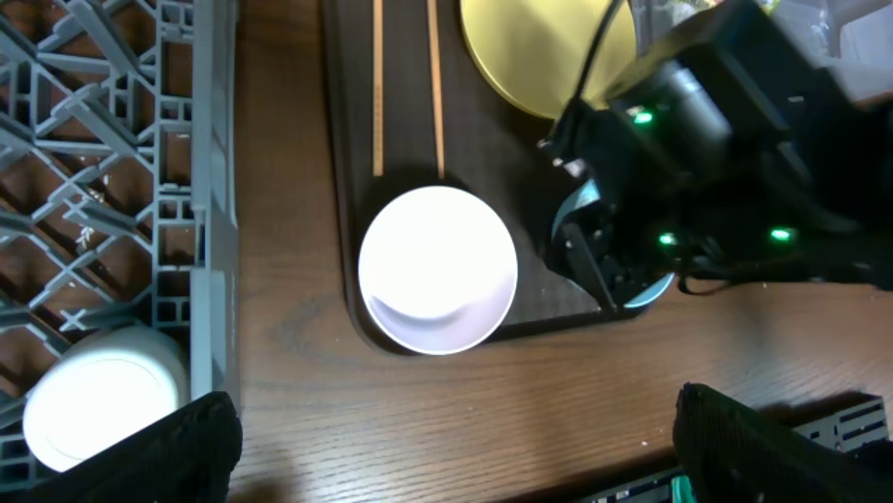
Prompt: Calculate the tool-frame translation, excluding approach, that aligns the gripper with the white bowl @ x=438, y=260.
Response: Move the gripper 0.8 centimeters left and 9.5 centimeters down.

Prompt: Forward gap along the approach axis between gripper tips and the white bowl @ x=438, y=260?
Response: Close to 25.4 centimeters.

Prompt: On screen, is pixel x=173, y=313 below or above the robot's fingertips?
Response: In the picture, pixel x=173, y=313 is above the robot's fingertips.

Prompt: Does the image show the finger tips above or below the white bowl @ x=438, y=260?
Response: In the image, the finger tips are below the white bowl @ x=438, y=260.

